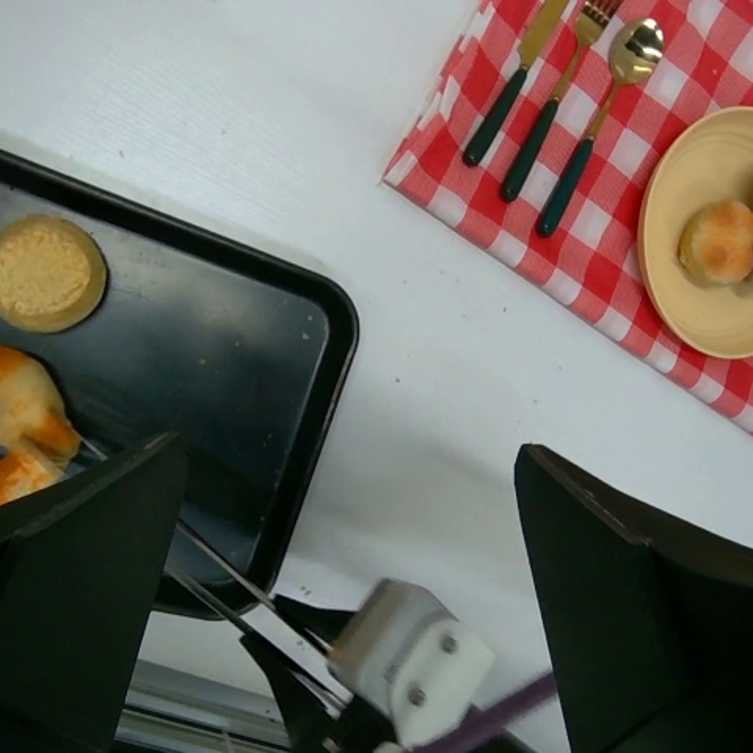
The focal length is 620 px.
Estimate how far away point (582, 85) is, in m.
0.463
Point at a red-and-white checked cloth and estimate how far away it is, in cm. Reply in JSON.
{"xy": [728, 55], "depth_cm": 49.1}
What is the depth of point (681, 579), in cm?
7.1
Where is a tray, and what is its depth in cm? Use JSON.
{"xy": [217, 344], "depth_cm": 40.9}
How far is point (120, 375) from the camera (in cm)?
39.4
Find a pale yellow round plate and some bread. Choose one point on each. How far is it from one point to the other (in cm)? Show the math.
Pale yellow round plate: at (719, 160), depth ≈ 49.9 cm
Bread: at (719, 247), depth ≈ 47.3 cm
Offset in the image plane ≈ 7.8 cm
Depth offset = 49.9 − 47.3 = 2.6 cm
Distance = √(offset in the image plane² + depth offset²) = √(7.8² + 2.6²) = 8.2 cm
